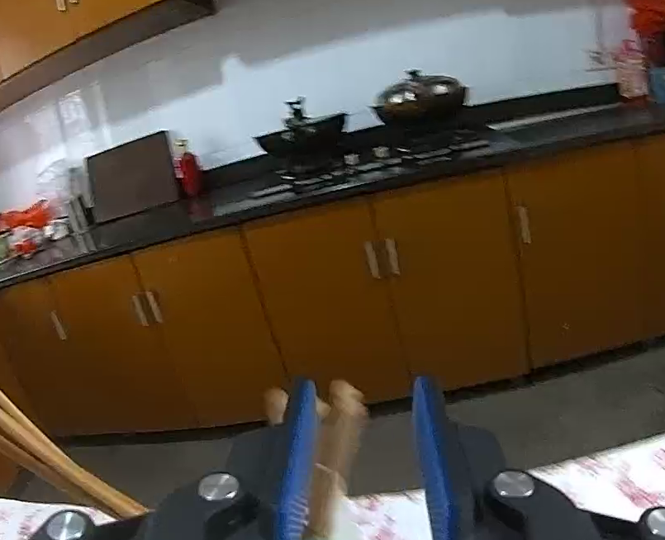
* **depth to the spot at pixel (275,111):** 1.89 meters
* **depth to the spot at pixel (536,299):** 1.43 meters
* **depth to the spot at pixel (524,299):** 1.44 meters
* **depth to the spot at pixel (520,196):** 1.34 meters
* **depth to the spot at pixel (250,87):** 1.87 meters
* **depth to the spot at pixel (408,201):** 1.38 meters
